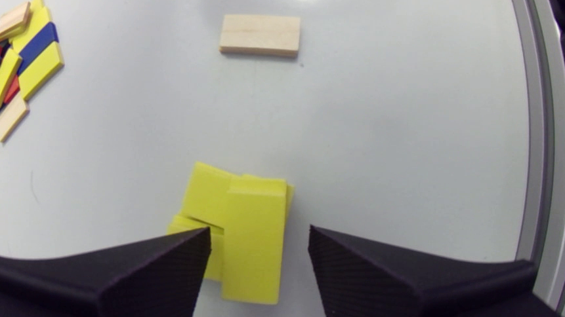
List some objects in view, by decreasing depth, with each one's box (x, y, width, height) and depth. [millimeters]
wooden block: [10, 7, 42, 45]; 162 mm
blue block: [17, 22, 42, 53]; 160 mm
yellow block: [19, 42, 45, 58]; 157 mm
wooden block: [219, 14, 82, 43]; 139 mm
yellow block: [167, 214, 57, 67]; 126 mm
yellow block: [222, 177, 65, 128]; 125 mm
yellow block: [181, 162, 55, 68]; 124 mm

